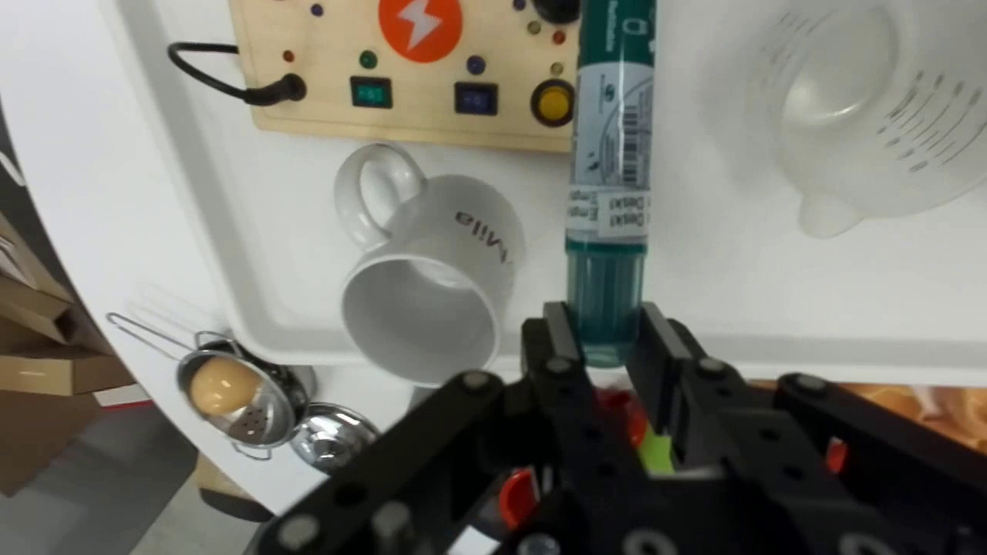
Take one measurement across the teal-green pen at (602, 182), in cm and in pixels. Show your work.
Physical span ≈ 2.2 cm
Edges: (569, 180), (649, 185)
Span in pixels = √((649 - 569)² + (185 - 180)²) = 80 px
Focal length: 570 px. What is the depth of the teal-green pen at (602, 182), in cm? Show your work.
Depth = focal length × physical span / span in pixels = 570 × 2.2 / 80 = 15.7 cm
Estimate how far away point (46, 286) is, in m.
0.645
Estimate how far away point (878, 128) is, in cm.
27.1
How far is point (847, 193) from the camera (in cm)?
27.8
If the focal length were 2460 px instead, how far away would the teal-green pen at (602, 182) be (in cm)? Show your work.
Depth = focal length × physical span / span in pixels = 2460 × 2.2 / 80 = 67.7 cm
